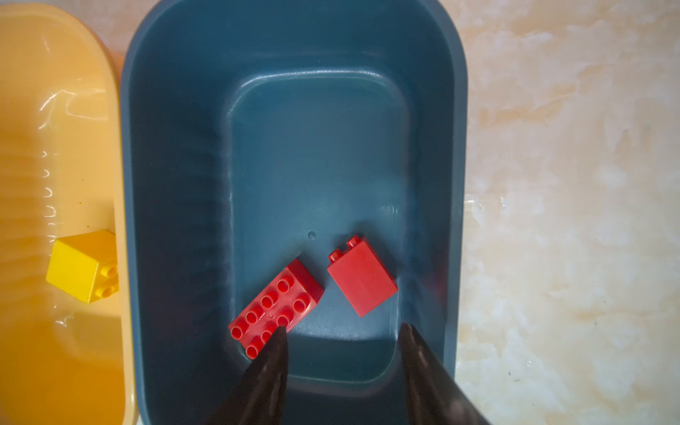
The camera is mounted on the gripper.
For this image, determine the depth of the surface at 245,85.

Roughly 0.170 m.

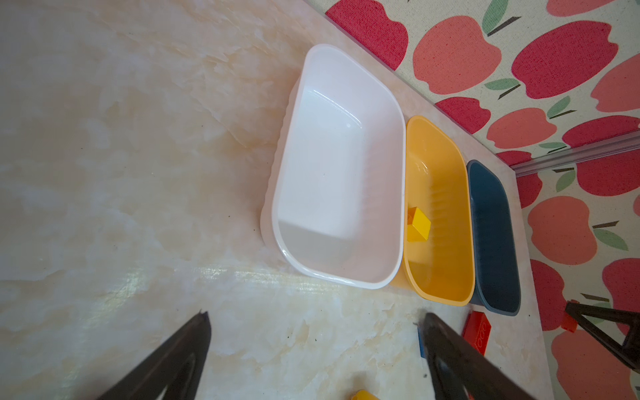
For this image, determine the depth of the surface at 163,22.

Roughly 0.228 m.

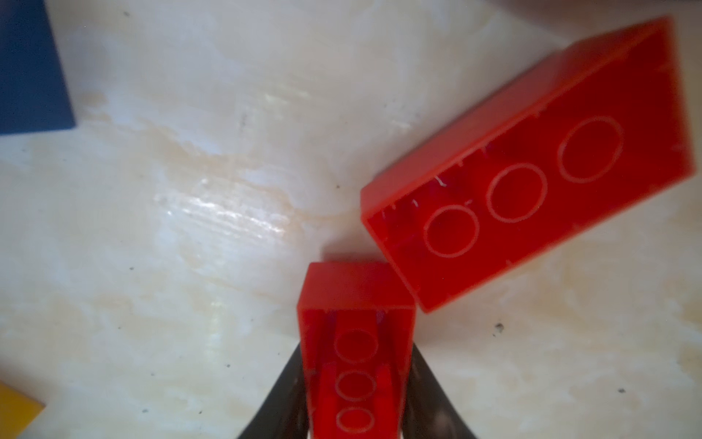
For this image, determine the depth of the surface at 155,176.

Roughly 0.077 m.

